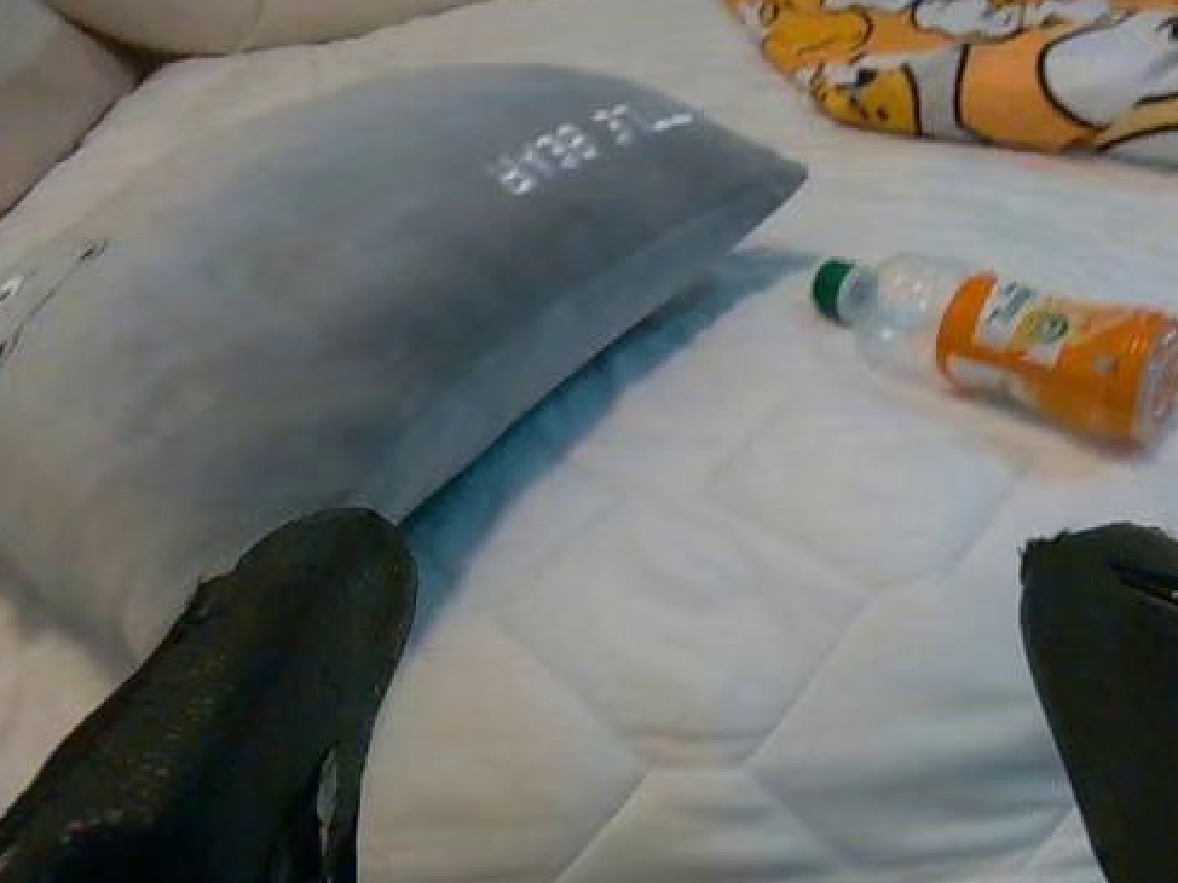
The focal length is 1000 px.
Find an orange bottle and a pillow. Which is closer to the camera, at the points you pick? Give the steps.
Orange bottle: at (1101, 368), depth ≈ 40.1 cm
Pillow: at (318, 308), depth ≈ 36.0 cm
Depths: 36.0 < 40.1
Closer to the camera: pillow
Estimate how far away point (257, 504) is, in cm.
32.9
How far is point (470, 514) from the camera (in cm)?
45.0
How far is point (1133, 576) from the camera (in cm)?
8.4
